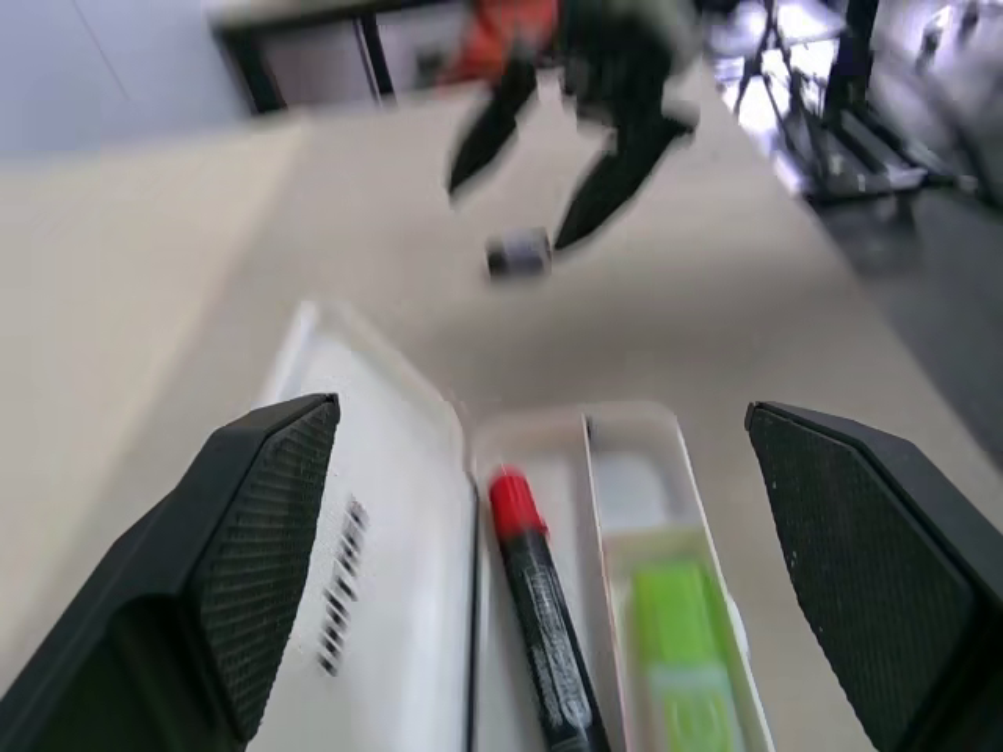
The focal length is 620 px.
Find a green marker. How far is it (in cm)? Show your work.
Pixel: (691, 704)
Opposite edges: (642, 665), (722, 654)
Size in the image = √((722 - 642)² + (665 - 654)²) = 81 px
Actual size ≈ 2.3 cm
Depth = focal length × actual size / size in the image = 620 × 2.3 / 81 = 17.6 cm
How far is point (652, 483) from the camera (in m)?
0.238
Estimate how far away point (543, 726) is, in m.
0.171
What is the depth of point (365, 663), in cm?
15.9
